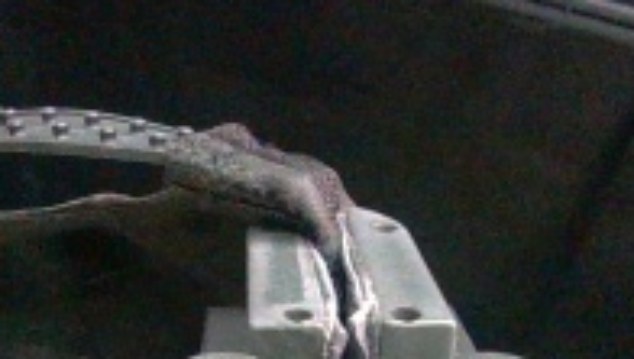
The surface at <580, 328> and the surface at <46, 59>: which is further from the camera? surface at <46, 59>
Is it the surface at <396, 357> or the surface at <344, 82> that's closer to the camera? surface at <396, 357>
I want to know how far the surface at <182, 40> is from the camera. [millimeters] 1175
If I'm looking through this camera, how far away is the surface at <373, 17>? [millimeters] 1072
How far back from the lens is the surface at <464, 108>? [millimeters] 1064
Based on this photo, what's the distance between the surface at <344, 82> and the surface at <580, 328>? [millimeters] 520
